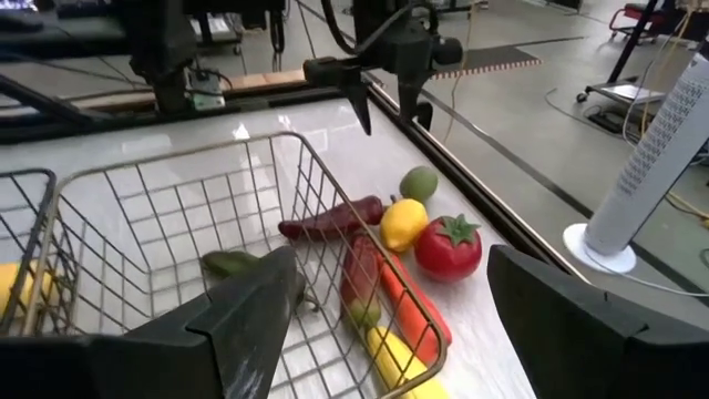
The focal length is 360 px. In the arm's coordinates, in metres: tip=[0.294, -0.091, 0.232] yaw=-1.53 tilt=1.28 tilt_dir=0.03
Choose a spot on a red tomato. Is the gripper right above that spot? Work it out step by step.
Red tomato: pixel (449, 245)
Spot straight below the gripper: below the picture
Error right in the picture ≈ 0.087 m
Error up in the picture ≈ 0.185 m
Picture right, in the arm's axes = (cos(yaw), sin(yaw)) = (cos(-1.53), sin(-1.53)) = (0.041, -0.999)
Picture up, in the arm's axes = (-sin(yaw), cos(yaw)) = (0.999, 0.041)
Move = error right · picture right + error up · picture up = 0.087 · (0.041, -0.999) + 0.185 · (0.999, 0.041) = (0.188, -0.079) m
Goal = tip + move = (0.294, -0.091) + (0.188, -0.079) = (0.482, -0.170) m
Distance to move = √(0.188² + (-0.079)²) = 0.204 m
Lined up (within 0.02 m)? 0.204 ≥ 0.02, so no
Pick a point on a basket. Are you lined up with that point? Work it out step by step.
Basket: pixel (134, 249)
Spot straight below the gripper: below the picture
Error right in the picture ≈ -0.261 m
Error up in the picture ≈ 0.220 m
Picture right, in the arm's axes = (cos(yaw), sin(yaw)) = (cos(-1.53), sin(-1.53)) = (0.041, -0.999)
Picture up, in the arm's axes = (-sin(yaw), cos(yaw)) = (0.999, 0.041)
Move = error right · picture right + error up · picture up = -0.261 · (0.041, -0.999) + 0.220 · (0.999, 0.041) = (0.209, 0.270) m
Goal = tip + move = (0.294, -0.091) + (0.209, 0.270) = (0.503, 0.179) m
Distance to move = √(0.209² + 0.270²) = 0.341 m
Lined up (within 0.02 m)? 0.341 ≥ 0.02, so no
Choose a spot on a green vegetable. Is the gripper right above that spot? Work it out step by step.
Green vegetable: pixel (417, 186)
Spot straight below the gripper: below the picture
Error right in the picture ≈ 0.076 m
Error up in the picture ≈ 0.328 m
Picture right, in the arm's axes = (cos(yaw), sin(yaw)) = (cos(-1.53), sin(-1.53)) = (0.041, -0.999)
Picture up, in the arm's axes = (-sin(yaw), cos(yaw)) = (0.999, 0.041)
Move = error right · picture right + error up · picture up = 0.076 · (0.041, -0.999) + 0.328 · (0.999, 0.041) = (0.331, -0.062) m
Goal = tip + move = (0.294, -0.091) + (0.331, -0.062) = (0.625, -0.153) m
Distance to move = √(0.331² + (-0.062)²) = 0.337 m
Lined up (within 0.02 m)? 0.337 ≥ 0.02, so no
